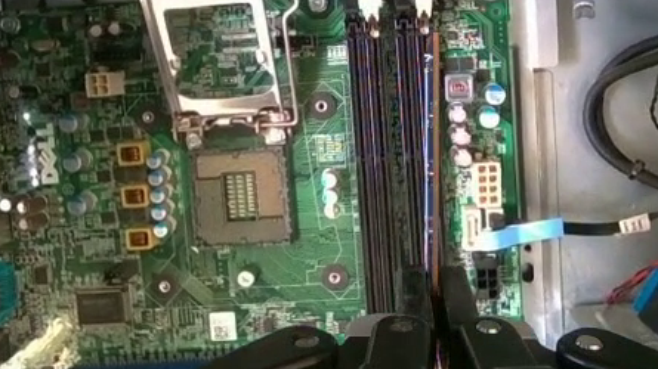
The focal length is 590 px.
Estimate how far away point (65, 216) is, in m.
0.26
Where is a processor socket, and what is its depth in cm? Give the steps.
Location: (237, 188)
Edge pixels: (240, 150), (244, 242)
Apparent size = √((244 − 240)² + (242 − 150)²) = 92 px
Actual size ≈ 4.0 cm
Distance from the camera = focal length × actual size ÷ apparent size = 590 × 4.0 ÷ 92 = 25.7 cm
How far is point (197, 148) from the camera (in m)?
0.25
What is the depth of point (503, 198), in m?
0.25
